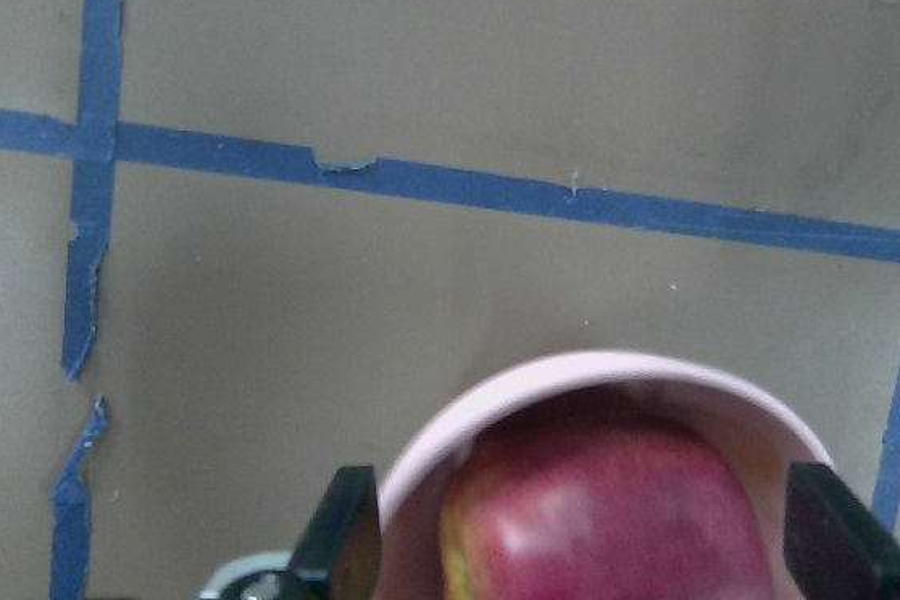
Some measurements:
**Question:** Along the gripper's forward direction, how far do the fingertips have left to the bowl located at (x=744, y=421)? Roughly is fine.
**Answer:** 5 centimetres

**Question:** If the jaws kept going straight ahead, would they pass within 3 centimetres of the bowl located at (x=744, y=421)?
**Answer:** no

